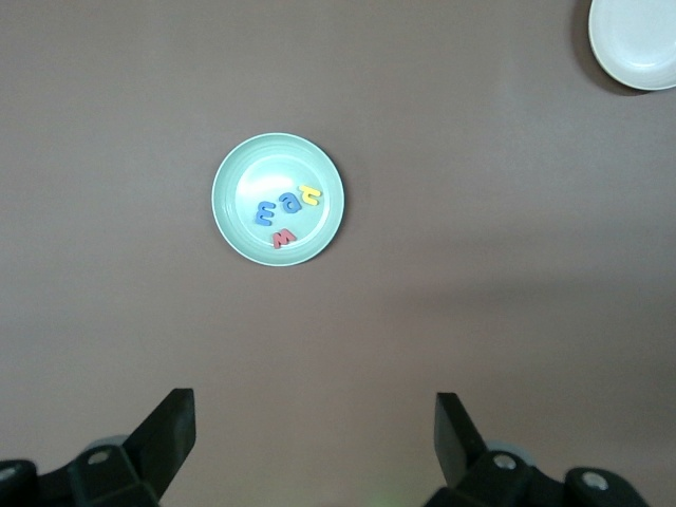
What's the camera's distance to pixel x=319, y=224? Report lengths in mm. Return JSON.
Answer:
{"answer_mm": 639}
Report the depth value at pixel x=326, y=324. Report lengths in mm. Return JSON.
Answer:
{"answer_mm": 670}
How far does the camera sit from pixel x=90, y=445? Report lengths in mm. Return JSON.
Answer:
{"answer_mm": 707}
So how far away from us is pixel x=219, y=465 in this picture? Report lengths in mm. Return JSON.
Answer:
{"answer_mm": 711}
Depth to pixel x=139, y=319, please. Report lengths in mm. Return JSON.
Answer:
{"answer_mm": 673}
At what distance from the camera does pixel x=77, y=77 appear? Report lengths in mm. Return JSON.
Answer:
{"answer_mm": 618}
